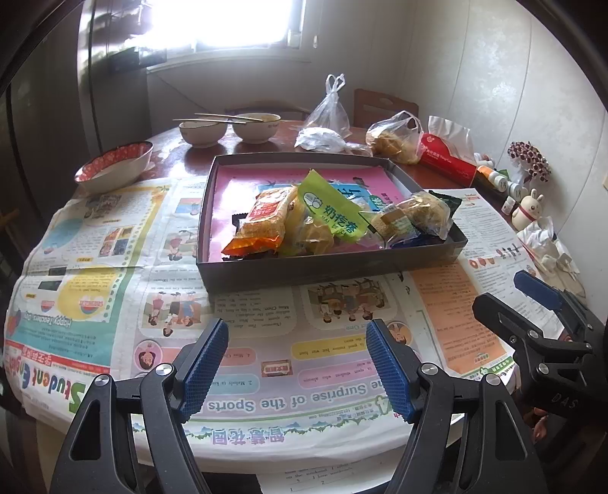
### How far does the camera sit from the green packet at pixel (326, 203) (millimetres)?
219 mm or so.

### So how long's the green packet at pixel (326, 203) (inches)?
About 3.1 in, I think.

